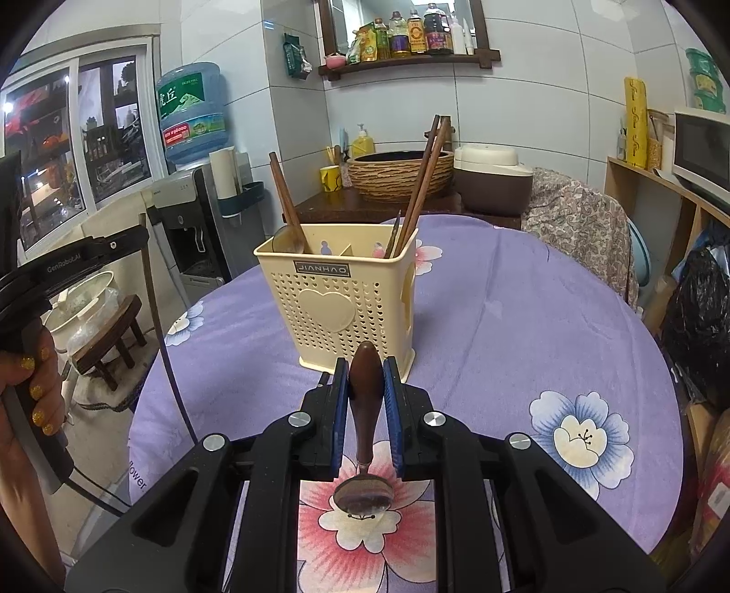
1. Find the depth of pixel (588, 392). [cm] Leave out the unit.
22.5
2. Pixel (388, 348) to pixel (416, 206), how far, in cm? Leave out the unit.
13.1
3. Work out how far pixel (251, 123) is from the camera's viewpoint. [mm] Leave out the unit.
845
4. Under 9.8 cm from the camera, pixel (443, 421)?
Yes.
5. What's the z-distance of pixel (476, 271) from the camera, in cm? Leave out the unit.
45.0
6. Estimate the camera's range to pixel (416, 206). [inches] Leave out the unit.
9.3
